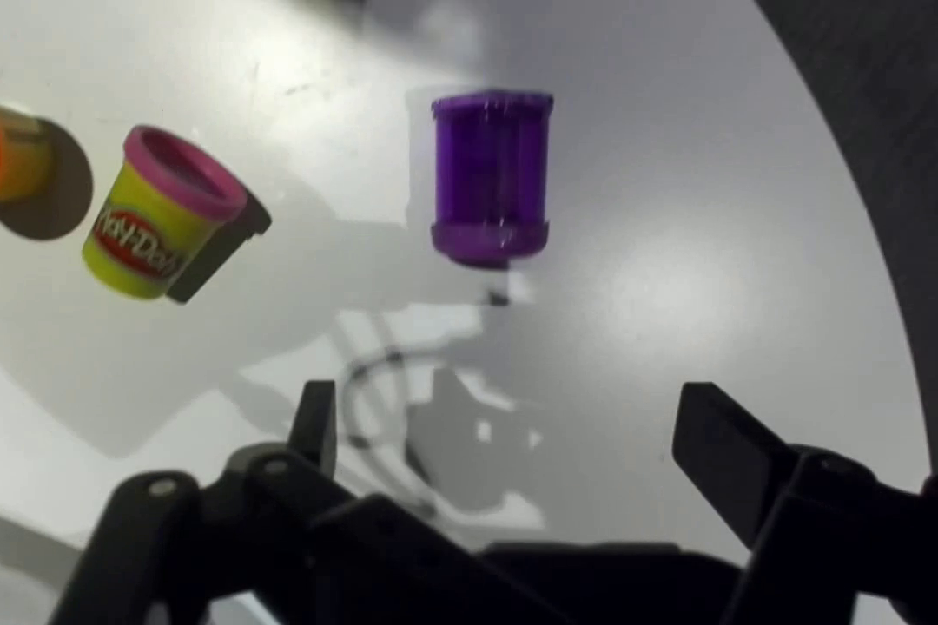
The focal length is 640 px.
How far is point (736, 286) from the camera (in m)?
0.272
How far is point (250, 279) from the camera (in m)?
0.286
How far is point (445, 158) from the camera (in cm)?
23.7
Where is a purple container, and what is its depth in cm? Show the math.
Position in the image: (492, 174)
Endpoints: (435, 177), (546, 180)
Size in the image = √((546 - 435)² + (180 - 177)²) = 111 px
Actual size ≈ 4.2 cm
Depth = focal length · actual size / size in the image = 640 · 4.2 / 111 = 24.2 cm
